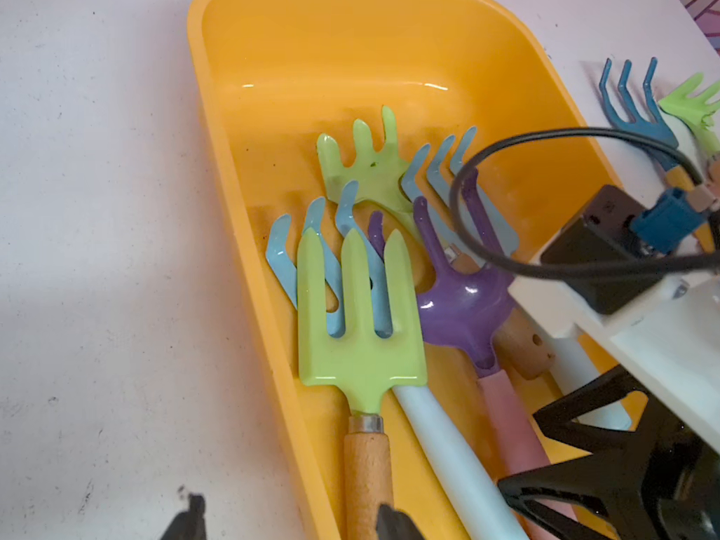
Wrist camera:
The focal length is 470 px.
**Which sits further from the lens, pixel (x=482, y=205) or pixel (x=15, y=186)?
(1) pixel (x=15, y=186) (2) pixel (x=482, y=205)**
(2) pixel (x=482, y=205)

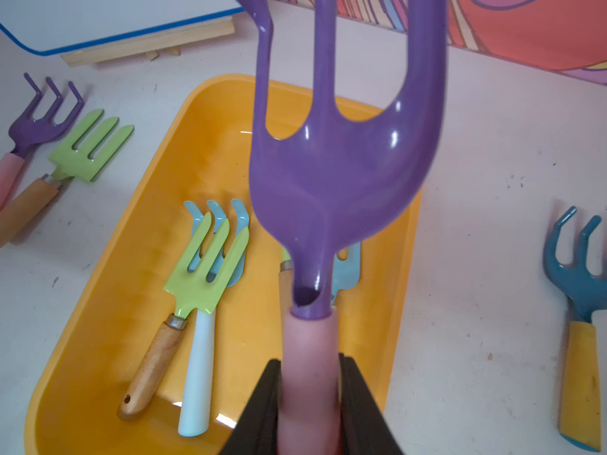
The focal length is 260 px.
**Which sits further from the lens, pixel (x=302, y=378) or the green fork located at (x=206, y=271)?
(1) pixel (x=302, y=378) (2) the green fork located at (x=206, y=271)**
(2) the green fork located at (x=206, y=271)

